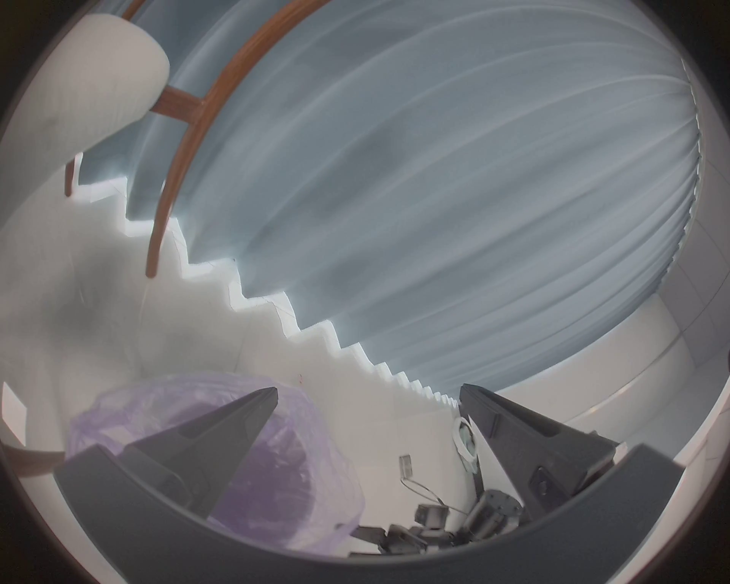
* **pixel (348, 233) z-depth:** 44.9 centimeters.
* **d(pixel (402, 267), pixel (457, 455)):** 170.5 centimeters.
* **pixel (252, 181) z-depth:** 30.7 centimeters.
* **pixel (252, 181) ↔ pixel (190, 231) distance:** 23.4 centimeters.
